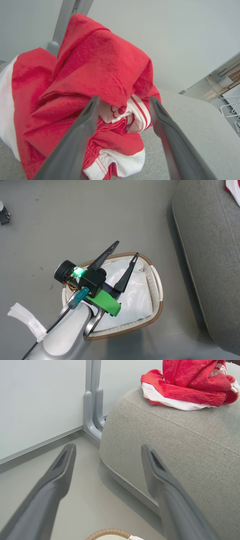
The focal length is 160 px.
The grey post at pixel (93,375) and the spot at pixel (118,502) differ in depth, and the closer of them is the spot at pixel (118,502).
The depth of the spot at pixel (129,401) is 43.9 cm.
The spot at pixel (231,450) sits 32.3 cm from the camera.
